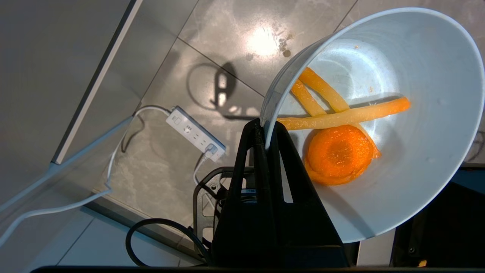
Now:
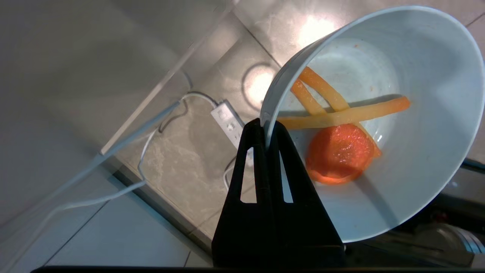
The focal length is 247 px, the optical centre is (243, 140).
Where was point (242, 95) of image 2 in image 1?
[191, 98]
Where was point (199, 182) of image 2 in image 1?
[173, 190]
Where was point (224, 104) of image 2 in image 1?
[176, 110]
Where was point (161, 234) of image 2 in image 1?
[147, 250]
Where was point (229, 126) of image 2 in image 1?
[185, 129]
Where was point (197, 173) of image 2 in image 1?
[169, 183]
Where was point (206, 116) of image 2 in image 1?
[163, 125]
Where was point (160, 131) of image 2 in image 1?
[123, 151]
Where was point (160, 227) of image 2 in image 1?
[145, 243]
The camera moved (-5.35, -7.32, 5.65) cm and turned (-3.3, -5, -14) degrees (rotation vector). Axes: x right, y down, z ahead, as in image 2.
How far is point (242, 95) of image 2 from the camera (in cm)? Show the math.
Match in image 1: (191, 98)
Lens distortion: small
Corrected for the turn = (191, 98) rotated by (3.3, 5, 14) degrees = (226, 75)
Disparity in y = 75 − 95 = -20 px
Pixels from centre = 75 − 140 = -65 px
Depth = (focal length × move down − pixels from centre × move ahead) / disparity = (247 × (-7.32) − (-65) × 5.65) / (-20) = (-1808.04 − (-367.25)) / (-20) = -1440.79 / (-20) = 72.0 cm
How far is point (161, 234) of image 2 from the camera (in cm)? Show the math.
Match in image 1: (147, 250)
Lens distortion: small
Corrected for the turn = (147, 250) rotated by (3.3, 5, 14) degrees = (152, 208)
Disparity in y = 208 − 234 = -26 px
Pixels from centre = 208 − 140 = 68 px
Depth = (focal length × move down − pixels from centre × move ahead) / disparity = (247 × (-7.32) − 68 × 5.65) / (-26) = (-1808.04 − 384.2) / (-26) = -2192.24 / (-26) = 84.3 cm
